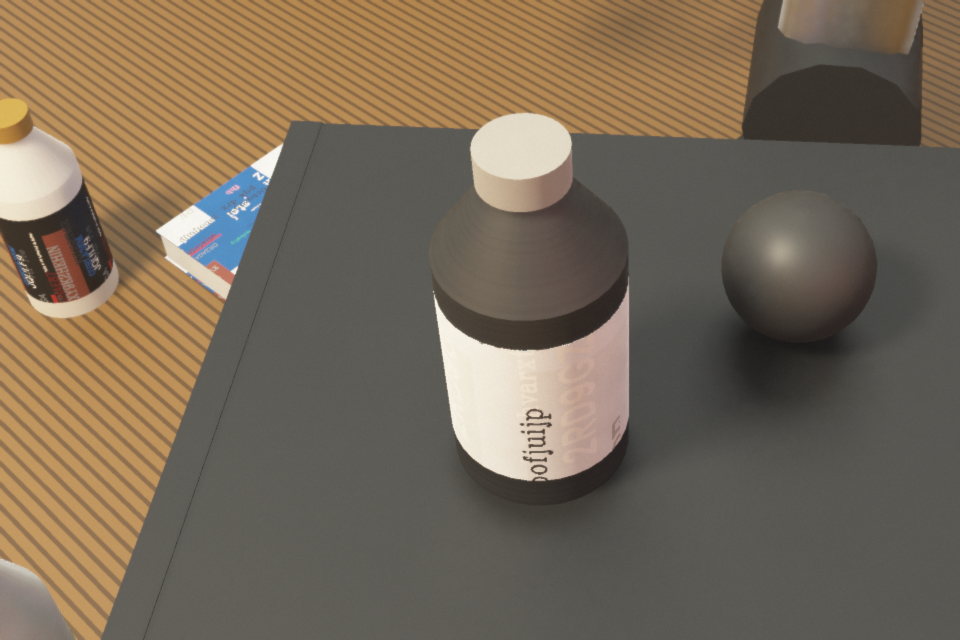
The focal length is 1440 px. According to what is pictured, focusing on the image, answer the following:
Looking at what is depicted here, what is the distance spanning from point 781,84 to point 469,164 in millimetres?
313

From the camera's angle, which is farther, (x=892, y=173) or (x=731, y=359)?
(x=892, y=173)

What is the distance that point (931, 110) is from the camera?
108.4 centimetres

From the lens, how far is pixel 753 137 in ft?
2.98

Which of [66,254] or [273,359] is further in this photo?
[66,254]

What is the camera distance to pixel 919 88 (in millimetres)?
890

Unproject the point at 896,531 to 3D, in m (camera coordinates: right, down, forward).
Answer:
(0.141, 0.072, 0.488)

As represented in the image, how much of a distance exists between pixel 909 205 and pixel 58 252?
58.8cm

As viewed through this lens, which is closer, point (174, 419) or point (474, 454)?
point (474, 454)

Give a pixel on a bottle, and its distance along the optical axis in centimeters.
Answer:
[533, 318], 43.6 centimeters

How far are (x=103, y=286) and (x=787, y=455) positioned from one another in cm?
62.2

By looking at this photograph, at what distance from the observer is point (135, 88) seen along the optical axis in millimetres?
1178

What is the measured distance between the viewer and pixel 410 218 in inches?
24.10

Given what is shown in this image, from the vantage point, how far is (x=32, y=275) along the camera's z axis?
0.98m

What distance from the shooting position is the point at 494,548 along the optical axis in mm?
496

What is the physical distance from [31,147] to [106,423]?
0.604ft

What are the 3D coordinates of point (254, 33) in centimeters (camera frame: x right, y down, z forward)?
(-19.1, -24.3, 121.7)

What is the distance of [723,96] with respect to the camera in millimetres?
1114
